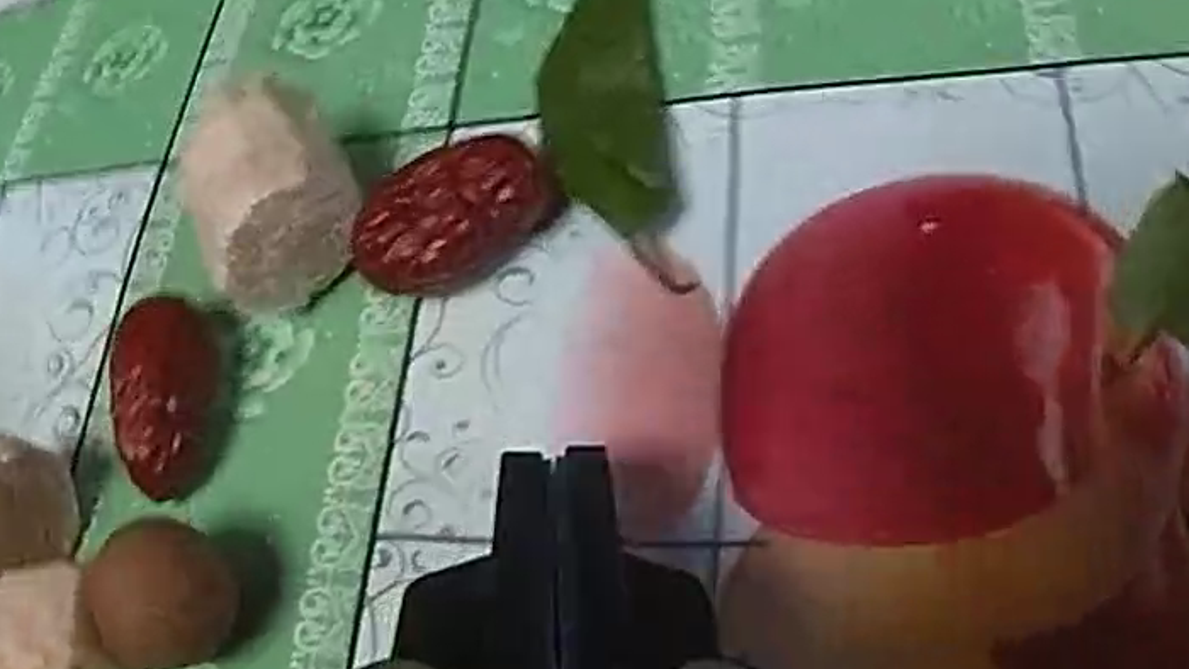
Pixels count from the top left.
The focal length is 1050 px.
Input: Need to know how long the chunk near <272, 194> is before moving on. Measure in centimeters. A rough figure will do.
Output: 4 centimeters
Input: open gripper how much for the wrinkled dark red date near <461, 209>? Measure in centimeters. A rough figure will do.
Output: 2 centimeters
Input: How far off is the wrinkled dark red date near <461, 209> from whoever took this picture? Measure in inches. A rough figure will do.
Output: 6 inches
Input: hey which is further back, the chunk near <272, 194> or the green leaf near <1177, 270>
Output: the chunk
